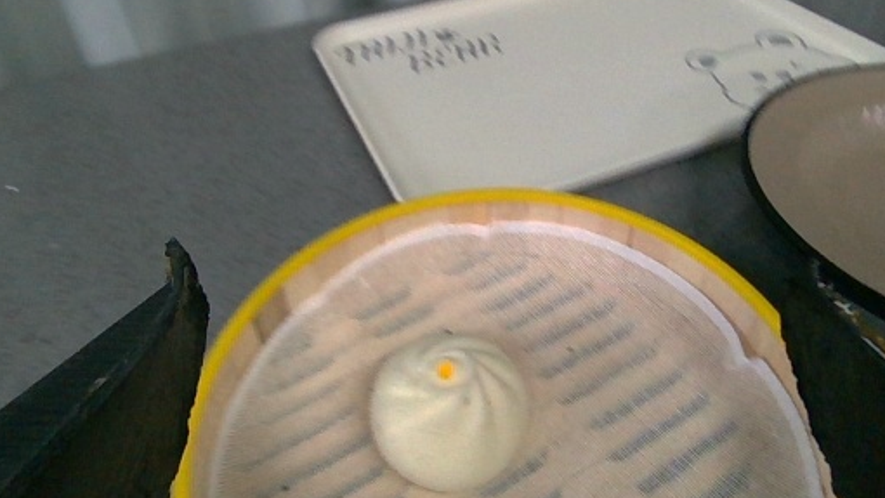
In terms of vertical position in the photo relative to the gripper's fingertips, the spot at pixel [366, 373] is further down.
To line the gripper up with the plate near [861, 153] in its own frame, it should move 0.240 m right and 0.124 m down.
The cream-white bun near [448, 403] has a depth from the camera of 0.237 m.
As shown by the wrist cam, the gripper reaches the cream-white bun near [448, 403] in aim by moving down.
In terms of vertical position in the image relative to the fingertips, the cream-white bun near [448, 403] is further down.
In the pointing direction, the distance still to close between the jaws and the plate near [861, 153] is 0.258 m.
